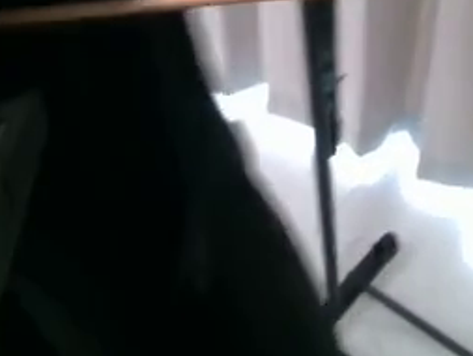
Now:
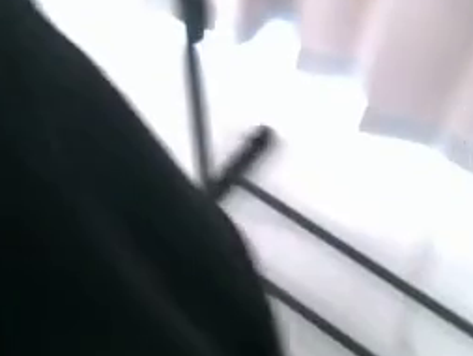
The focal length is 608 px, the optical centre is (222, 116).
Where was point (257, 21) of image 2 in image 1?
[380, 131]
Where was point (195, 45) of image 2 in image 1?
[328, 160]
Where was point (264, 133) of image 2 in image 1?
[389, 240]
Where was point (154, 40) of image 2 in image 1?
[279, 145]
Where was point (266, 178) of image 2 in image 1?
[391, 285]
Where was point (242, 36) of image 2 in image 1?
[366, 147]
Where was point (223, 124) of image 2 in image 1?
[351, 235]
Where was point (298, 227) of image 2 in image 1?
[424, 337]
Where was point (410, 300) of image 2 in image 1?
out of view
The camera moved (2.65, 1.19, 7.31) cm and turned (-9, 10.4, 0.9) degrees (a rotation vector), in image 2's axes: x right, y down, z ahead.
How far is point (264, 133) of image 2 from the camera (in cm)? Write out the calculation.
In image 1: (389, 240)
Lens distortion: small
Without the rotation = (389, 240) rotated by (9, -10.4, -0.9) degrees = (274, 139)
Parallax in x = 274 - 264 = 10 px
Pixels from centre = 274 - 222 = 52 px
Depth = (focal length * move right - pixels from centre * move ahead) / parallax = (608 * 2.65 - 52 * 7.31) / 10 = (1611.2 - 380.12) / 10 = 1231.08 / 10 = 123.1 cm
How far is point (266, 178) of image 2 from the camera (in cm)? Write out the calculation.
In image 1: (391, 285)
Lens distortion: small
Without the rotation = (391, 285) rotated by (9, -10.4, -0.9) degrees = (275, 180)
Parallax in x = 275 - 266 = 9 px, too small to triangulate
Estimated depth: about 117.6 cm
